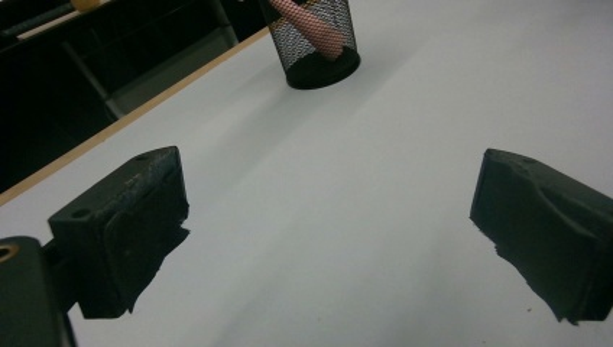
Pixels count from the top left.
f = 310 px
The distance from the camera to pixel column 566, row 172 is 16.4 cm.
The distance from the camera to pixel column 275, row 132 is 28.2 cm.
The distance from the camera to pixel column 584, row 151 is 17.0 cm.
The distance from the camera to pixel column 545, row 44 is 25.9 cm.
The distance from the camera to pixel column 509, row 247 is 8.1 cm.
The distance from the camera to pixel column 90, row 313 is 6.7 cm.
